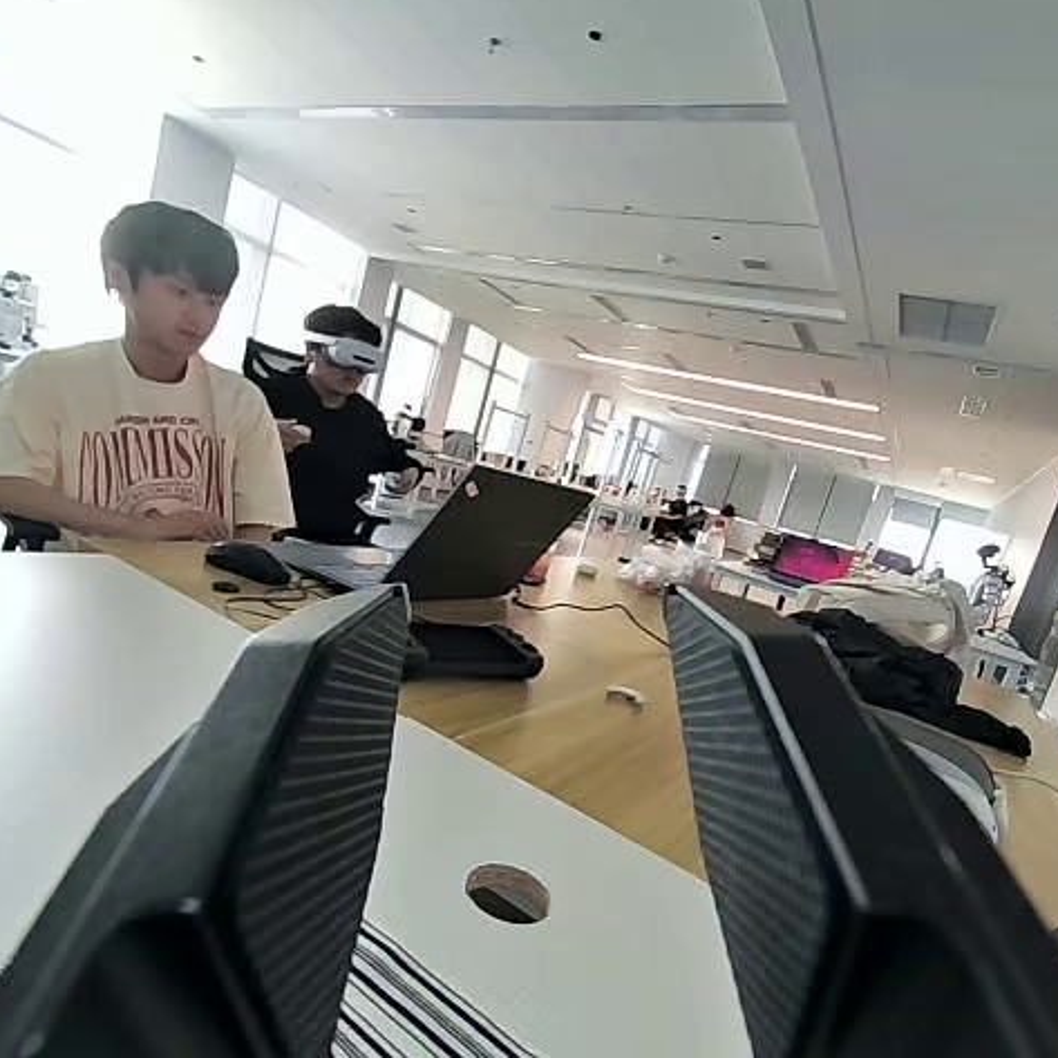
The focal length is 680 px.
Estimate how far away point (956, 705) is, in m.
1.064
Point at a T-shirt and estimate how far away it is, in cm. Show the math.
Position in the image: (130, 444)
Edge pixels: (124, 510), (149, 381)
Size in the image = √((149 - 124)² + (510 - 381)²) = 131 px
Actual size ≈ 20.1 cm
Distance from the camera = focal length × actual size / size in the image = 680 × 20.1 / 131 = 104.3 cm
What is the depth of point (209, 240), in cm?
99.8
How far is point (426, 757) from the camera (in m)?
0.498
